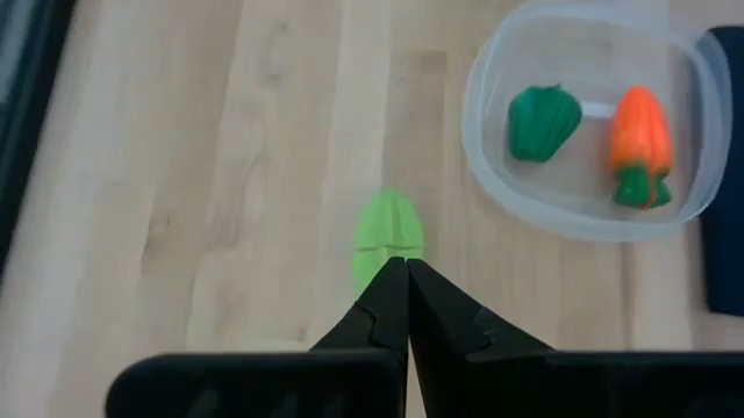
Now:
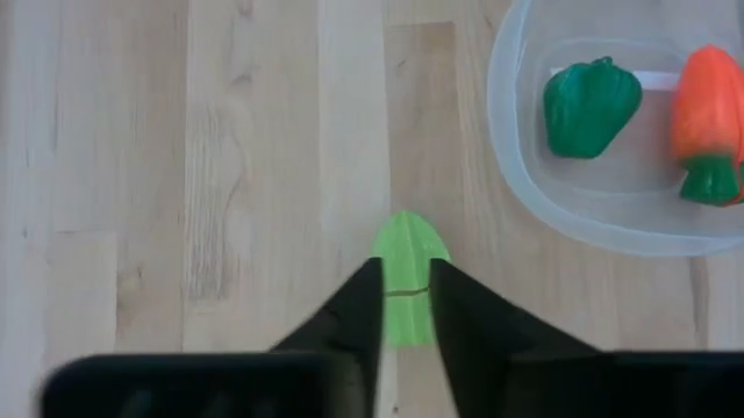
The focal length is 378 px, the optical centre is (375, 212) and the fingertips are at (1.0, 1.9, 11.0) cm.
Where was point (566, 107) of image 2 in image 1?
[522, 118]
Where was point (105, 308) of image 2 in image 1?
[134, 247]
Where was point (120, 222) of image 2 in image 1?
[159, 178]
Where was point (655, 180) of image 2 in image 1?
[594, 187]
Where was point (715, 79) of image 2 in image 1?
[641, 111]
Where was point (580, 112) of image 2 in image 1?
[533, 122]
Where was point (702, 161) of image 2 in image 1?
[627, 171]
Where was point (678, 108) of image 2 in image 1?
[613, 131]
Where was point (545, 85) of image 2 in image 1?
[510, 103]
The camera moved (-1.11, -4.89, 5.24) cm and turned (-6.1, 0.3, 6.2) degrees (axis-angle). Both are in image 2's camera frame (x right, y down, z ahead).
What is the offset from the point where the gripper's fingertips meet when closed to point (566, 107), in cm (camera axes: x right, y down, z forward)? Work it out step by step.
Match in image 1: (522, 118)
Lens distortion: small
Without the rotation = (522, 118) rotated by (6.1, -0.3, -6.2) degrees = (511, 58)
Shift in x = 511 - 566 = -55 px
Pixels from centre = 511 - 375 = 136 px
Depth = (focal length * move right - pixels from centre * move ahead) / shift = (378 * (-1.11) - 136 * 5.24) / (-55) = (-419.58 - 712.64) / (-55) = -1132.22 / (-55) = 20.6 cm
Right of the camera ~ 10.6 cm
Down from the camera ~ -5.8 cm
From the fingertips = (right, down, depth) - fingertips = (10.6, -5.8, 20.6) - (1.0, 1.9, 11.0) = (9.6, -7.7, 9.6) cm
Between the fingers? no
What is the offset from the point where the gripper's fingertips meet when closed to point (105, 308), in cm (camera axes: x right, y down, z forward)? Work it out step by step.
Match in image 1: (134, 247)
Lens distortion: small
Without the rotation = (134, 247) rotated by (6.1, -0.3, -6.2) degrees = (136, 233)
Shift in y = 233 - 308 = -75 px
Pixels from centre = 233 - 212 = 21 px
Depth = (focal length * move down - pixels from centre * move ahead) / shift = (378 * (-4.89) - 21 * 5.24) / (-75) = (-1848.42 - 110.04) / (-75) = -1958.46 / (-75) = 26.1 cm
Right of the camera ~ -18.9 cm
Down from the camera ~ 6.7 cm
From the fingertips = (right, down, depth) - fingertips = (-18.9, 6.7, 26.1) - (1.0, 1.9, 11.0) = (-19.9, 4.8, 15.1) cm
Between the fingers? no
